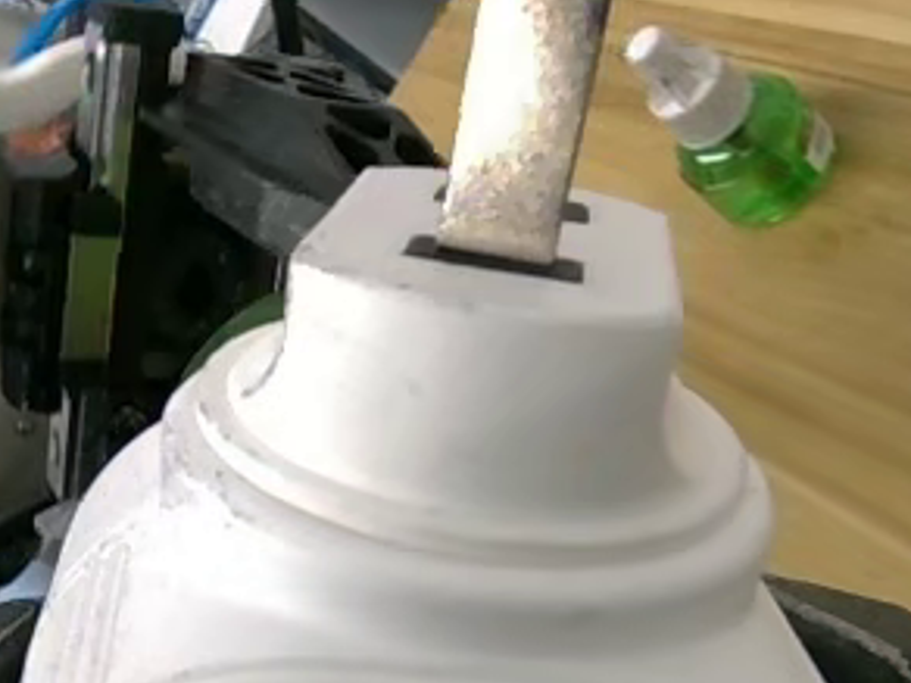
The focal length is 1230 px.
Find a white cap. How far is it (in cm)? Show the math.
Location: (687, 79)
Opposite edges: (638, 32), (735, 129)
Size in the image = √((735 - 638)² + (129 - 32)²) = 137 px
Actual size ≈ 4.4 cm
Distance from the camera = focal length × actual size / size in the image = 1230 × 4.4 / 137 = 39.5 cm
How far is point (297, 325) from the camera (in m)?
0.069
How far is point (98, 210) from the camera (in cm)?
17.3
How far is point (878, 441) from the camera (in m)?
0.359
